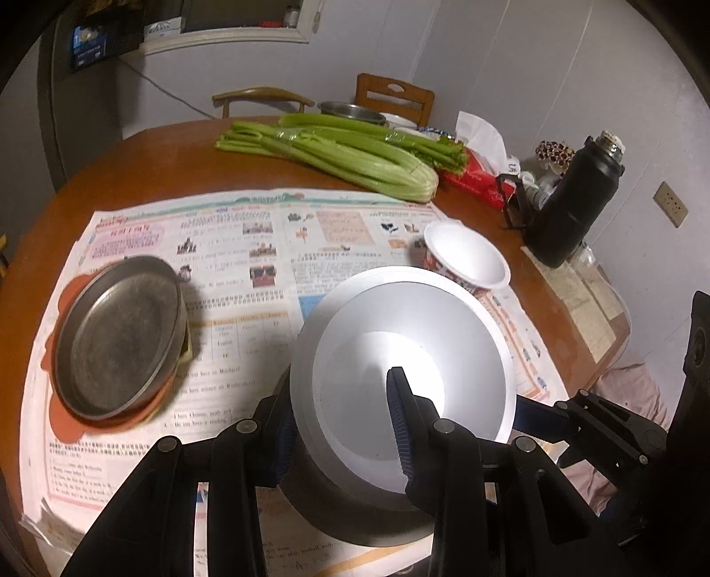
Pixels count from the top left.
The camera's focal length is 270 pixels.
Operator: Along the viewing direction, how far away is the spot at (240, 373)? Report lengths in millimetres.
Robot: Depth: 191mm.
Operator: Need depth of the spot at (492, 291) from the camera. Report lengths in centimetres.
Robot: About 32.6cm from the camera.
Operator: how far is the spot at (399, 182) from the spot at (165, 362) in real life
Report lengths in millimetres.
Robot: 382mm
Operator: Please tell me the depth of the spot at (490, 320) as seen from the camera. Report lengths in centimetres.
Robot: Estimated at 13.2cm.
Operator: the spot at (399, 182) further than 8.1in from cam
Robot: yes
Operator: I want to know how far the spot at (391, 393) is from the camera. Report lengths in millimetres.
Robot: 110mm from the camera.
